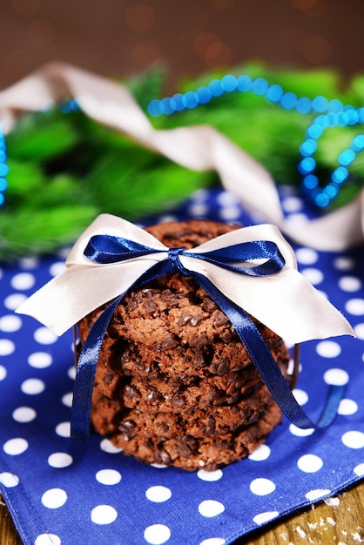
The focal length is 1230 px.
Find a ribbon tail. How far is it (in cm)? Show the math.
Position in the image: (93, 357)
Edge pixels: (70, 435), (156, 263)
Size in the image = sqrt((156 - 70)^2 + (435 - 263)^2) = 192 px
True size: about 6.4 cm
Distance = focal length * true size / size in the image = 1230 * 6.4 / 192 = 41.0 cm
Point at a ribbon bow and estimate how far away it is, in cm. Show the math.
Position in the image: (218, 272)
Edge pixels: (32, 295), (348, 324)
Size in the image = sqrt((348 - 32)^2 + (324 - 295)^2) = 317 px
True size: about 10.6 cm
Distance = focal length * true size / size in the image = 1230 * 10.6 / 317 = 41.1 cm
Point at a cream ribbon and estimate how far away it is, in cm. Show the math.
Position in the image: (244, 290)
Edge pixels: (32, 295), (338, 311)
Size in the image = sqrt((338 - 32)^2 + (311 - 295)^2) = 306 px
True size: about 10.2 cm
Distance = focal length * true size / size in the image = 1230 * 10.2 / 306 = 41.0 cm
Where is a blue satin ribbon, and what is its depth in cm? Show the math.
Position in the image: (231, 311)
Edge pixels: (111, 303), (343, 386)
Size in the image = sqrt((343 - 111)^2 + (386 - 303)^2) = 246 px
True size: about 8.2 cm
Distance = focal length * true size / size in the image = 1230 * 8.2 / 246 = 41.0 cm
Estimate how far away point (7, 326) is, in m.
0.485
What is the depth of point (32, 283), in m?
0.513
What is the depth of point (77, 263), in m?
0.421
